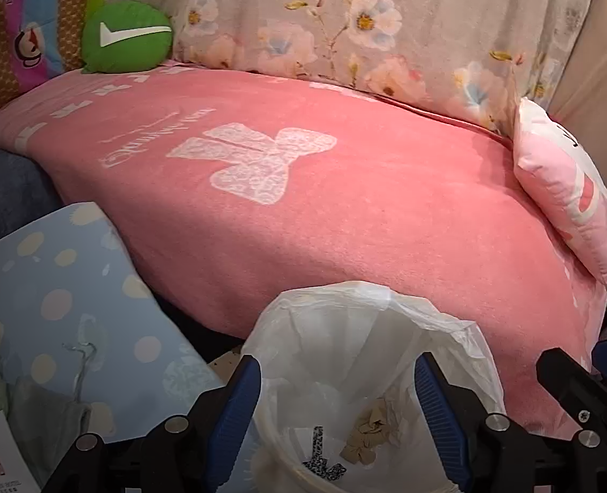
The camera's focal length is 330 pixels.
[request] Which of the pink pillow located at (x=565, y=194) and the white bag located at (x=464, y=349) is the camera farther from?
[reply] the pink pillow
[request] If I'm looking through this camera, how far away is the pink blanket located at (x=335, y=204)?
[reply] 17.4 inches
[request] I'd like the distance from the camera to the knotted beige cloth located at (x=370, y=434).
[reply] 16.4 inches
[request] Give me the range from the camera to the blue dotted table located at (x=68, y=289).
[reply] 12.5 inches
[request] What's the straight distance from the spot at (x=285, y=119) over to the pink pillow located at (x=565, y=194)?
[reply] 22.6 inches
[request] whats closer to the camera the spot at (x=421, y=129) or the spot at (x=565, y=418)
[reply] the spot at (x=565, y=418)
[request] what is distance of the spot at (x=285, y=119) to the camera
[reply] 25.3 inches
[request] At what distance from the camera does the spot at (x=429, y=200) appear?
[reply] 19.2 inches
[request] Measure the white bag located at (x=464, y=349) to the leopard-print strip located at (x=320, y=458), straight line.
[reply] 10.4 inches
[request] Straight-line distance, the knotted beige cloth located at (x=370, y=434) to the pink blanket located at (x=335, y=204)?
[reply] 13.2 inches
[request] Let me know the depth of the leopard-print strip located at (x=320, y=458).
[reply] 15.9 inches
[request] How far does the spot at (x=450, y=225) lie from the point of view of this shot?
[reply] 17.6 inches
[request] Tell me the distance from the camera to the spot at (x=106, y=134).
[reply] 20.7 inches
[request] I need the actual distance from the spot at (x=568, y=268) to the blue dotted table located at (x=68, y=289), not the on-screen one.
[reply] 34.6 inches
